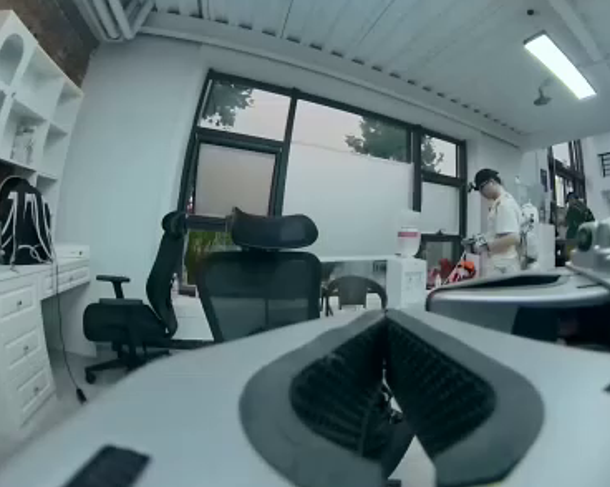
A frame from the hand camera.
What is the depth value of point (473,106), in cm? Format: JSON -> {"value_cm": 240.4}
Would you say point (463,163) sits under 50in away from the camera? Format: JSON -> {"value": false}
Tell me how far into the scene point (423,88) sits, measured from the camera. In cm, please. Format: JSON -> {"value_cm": 231.3}
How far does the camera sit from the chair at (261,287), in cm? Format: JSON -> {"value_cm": 96.7}
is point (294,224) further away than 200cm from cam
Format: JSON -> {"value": false}
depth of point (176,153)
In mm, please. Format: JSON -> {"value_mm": 1999}
